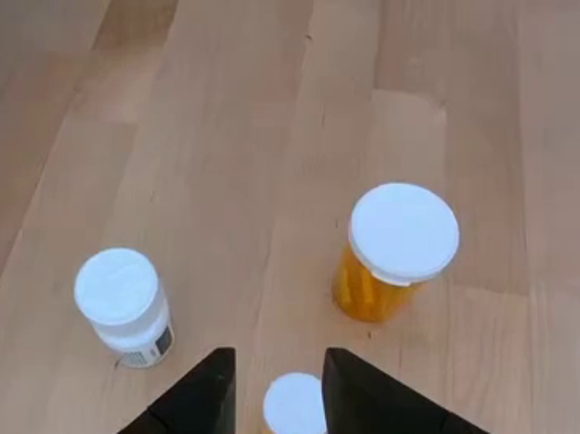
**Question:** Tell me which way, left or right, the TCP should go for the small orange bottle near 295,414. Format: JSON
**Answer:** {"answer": "right"}

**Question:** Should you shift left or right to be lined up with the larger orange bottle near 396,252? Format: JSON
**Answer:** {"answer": "right"}

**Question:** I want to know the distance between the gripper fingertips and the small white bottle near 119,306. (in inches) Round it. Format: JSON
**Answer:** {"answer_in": 4}

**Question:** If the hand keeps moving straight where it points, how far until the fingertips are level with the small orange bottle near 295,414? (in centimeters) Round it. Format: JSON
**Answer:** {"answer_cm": 7}

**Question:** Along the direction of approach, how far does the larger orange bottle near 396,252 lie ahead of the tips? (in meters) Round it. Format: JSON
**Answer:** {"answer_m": 0.11}

